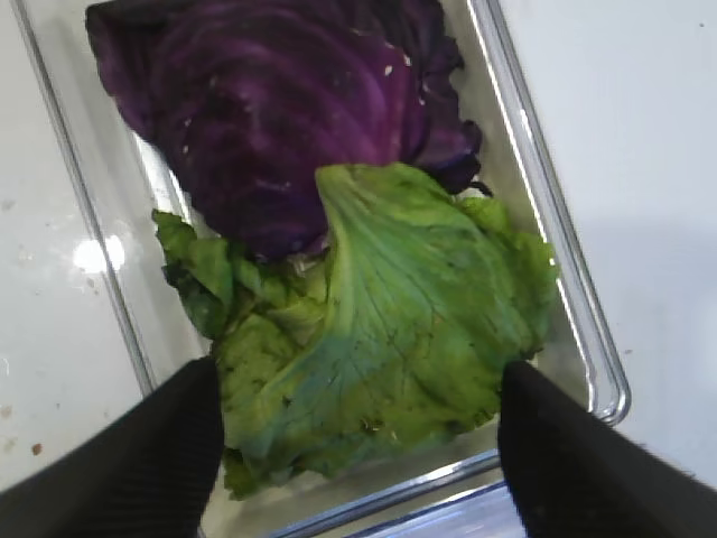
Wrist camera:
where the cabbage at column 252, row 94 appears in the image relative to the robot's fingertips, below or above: above
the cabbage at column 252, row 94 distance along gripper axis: 7.2 centimetres
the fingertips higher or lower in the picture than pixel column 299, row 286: lower
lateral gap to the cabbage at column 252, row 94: 3.2 centimetres left
